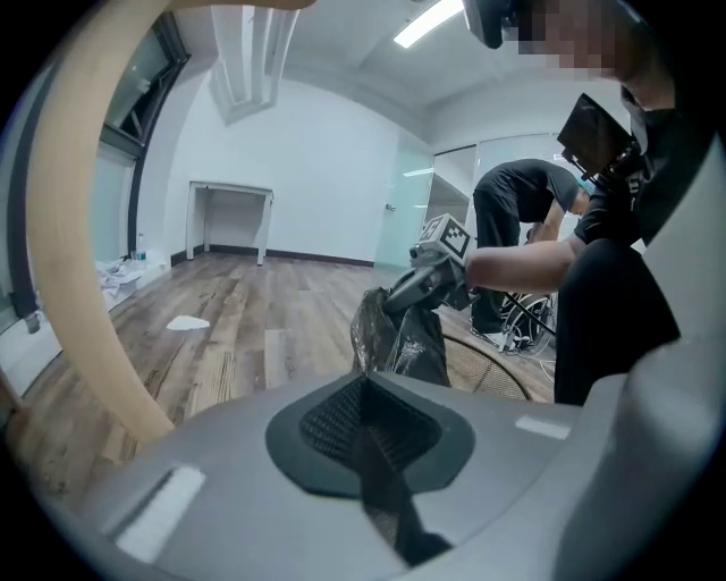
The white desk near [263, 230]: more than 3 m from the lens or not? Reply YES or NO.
NO
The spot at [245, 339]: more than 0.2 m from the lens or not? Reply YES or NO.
YES
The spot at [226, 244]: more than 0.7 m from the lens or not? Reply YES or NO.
YES
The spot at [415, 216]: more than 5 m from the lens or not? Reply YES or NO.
NO
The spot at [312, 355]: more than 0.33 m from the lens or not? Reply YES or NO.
YES
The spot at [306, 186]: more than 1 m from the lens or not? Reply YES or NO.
YES
